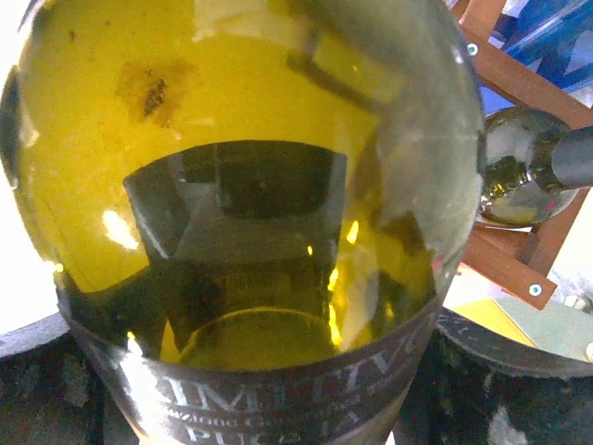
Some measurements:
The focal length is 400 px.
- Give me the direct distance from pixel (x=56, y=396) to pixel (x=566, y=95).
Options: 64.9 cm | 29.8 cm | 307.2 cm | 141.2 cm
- 29.8 cm
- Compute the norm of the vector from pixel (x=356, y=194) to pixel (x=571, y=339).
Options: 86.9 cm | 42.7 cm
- 42.7 cm
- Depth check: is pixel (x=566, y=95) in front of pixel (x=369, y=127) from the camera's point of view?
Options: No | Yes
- No
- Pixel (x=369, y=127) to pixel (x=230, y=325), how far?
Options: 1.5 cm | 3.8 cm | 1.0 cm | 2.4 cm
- 3.8 cm
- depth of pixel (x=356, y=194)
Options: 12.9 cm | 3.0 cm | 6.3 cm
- 6.3 cm
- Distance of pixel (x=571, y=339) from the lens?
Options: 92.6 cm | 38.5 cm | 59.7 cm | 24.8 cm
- 38.5 cm
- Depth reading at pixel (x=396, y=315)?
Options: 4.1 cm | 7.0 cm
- 7.0 cm
